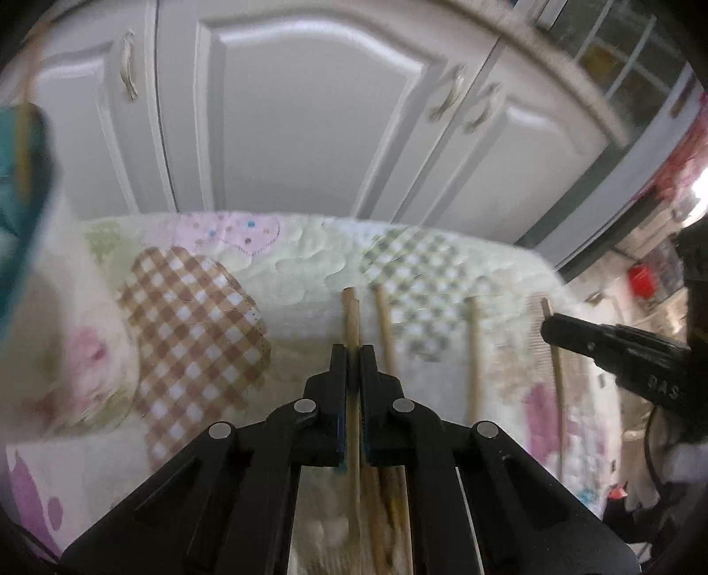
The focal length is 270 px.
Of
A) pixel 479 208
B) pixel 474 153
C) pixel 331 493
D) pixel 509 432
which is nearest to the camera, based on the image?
pixel 331 493

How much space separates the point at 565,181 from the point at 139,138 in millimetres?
902

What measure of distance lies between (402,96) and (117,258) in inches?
15.50

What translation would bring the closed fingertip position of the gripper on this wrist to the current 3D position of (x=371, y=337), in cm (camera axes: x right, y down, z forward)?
(1.4, -0.4, 4.1)

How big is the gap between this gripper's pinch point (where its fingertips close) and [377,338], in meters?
0.045

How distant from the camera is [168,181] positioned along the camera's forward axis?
0.365 meters

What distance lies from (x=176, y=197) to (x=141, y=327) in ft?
1.250

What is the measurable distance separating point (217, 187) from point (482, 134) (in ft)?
1.555

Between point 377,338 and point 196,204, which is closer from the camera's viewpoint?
point 377,338

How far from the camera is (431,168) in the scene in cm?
45.3

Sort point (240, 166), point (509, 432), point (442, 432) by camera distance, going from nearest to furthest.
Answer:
point (442, 432) < point (509, 432) < point (240, 166)

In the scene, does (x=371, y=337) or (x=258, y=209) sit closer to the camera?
(x=371, y=337)

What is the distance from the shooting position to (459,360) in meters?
0.182

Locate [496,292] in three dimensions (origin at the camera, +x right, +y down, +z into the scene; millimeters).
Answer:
(135, 3, 226)

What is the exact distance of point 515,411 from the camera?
0.567 ft

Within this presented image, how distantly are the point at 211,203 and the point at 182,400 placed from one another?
0.420 meters

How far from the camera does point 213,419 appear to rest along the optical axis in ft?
0.399

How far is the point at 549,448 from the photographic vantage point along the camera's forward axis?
6.35 inches

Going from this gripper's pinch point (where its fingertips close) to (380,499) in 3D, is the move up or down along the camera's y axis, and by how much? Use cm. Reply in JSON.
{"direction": "down", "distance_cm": 8.4}

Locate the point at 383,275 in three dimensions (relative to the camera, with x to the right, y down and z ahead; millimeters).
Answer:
(25, -10, 198)

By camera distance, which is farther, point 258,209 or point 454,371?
point 258,209

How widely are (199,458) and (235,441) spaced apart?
1.2cm

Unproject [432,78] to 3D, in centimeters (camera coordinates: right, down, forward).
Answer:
(11.8, -30.0, 28.9)

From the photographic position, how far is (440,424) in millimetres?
70

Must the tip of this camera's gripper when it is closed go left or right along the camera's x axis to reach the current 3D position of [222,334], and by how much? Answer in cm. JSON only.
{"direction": "left", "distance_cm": 7.5}

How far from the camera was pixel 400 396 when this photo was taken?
0.087 meters

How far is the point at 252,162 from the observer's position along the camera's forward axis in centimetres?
38.5
